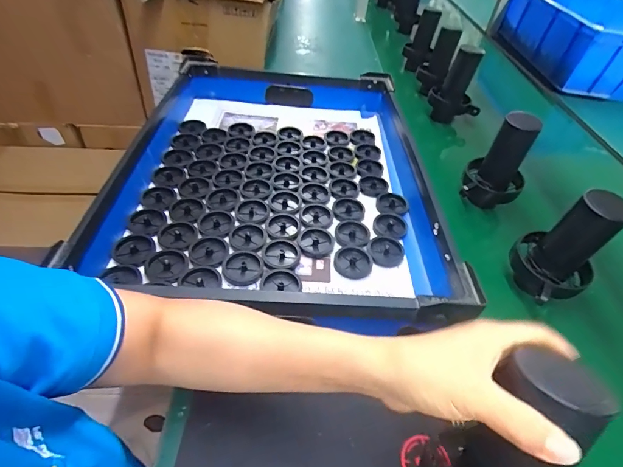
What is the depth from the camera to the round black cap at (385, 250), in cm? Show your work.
Edges: (367, 251), (403, 251)
Actual span across the line of sight ≈ 5.2 cm
Span in the image = 403 - 367 = 36 px
Focal length ≈ 360 px
Depth = focal length · actual span / span in the image = 360 · 5.2 / 36 = 52.0 cm
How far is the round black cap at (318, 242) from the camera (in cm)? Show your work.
Edges: (297, 243), (334, 243)
Actual span across the line of sight ≈ 5.4 cm
Span in the image = 334 - 297 = 37 px
Depth = focal length · actual span / span in the image = 360 · 5.4 / 37 = 52.5 cm
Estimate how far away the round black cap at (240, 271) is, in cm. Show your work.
Edges: (222, 269), (263, 269)
Actual span across the line of sight ≈ 5.6 cm
Span in the image = 263 - 222 = 41 px
Depth = focal length · actual span / span in the image = 360 · 5.6 / 41 = 49.2 cm
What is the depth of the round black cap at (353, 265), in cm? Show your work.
Edges: (333, 263), (372, 263)
Actual span across the line of sight ≈ 5.4 cm
Span in the image = 372 - 333 = 39 px
Depth = focal length · actual span / span in the image = 360 · 5.4 / 39 = 49.8 cm
